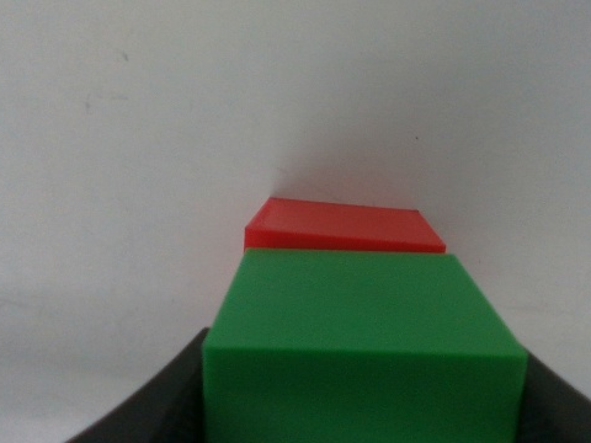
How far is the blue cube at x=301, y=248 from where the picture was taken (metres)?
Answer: No blue cube visible.
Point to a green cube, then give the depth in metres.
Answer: x=362, y=345, 0.091 metres
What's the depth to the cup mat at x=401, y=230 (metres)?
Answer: Not visible.
